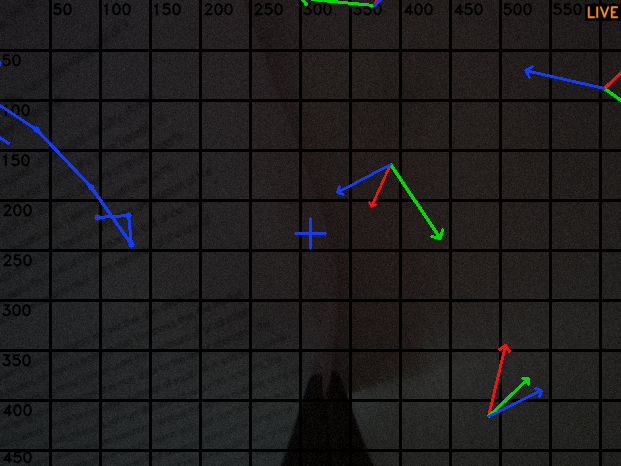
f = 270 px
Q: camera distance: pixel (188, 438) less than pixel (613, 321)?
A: no
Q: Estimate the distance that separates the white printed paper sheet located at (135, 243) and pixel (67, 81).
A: In the real scene, the white printed paper sheet located at (135, 243) and pixel (67, 81) are separated by 4.9 cm, point to point.
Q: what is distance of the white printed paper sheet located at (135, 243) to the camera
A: In camera coordinates, the white printed paper sheet located at (135, 243) has a depth of 9.2 cm.
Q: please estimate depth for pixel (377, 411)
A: From the viewpoint of this photo, pixel (377, 411) is 9.4 cm away.
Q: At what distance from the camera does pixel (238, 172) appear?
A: From where the picture was taken, pixel (238, 172) is about 8.4 cm away.
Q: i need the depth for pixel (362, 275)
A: The estimated depth of pixel (362, 275) from the camera is 8.5 cm.
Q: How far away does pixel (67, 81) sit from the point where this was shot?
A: Measured from the camera, pixel (67, 81) is 8.5 cm away.
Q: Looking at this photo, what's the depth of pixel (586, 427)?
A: The camera sees pixel (586, 427) at a depth of 8.4 cm.
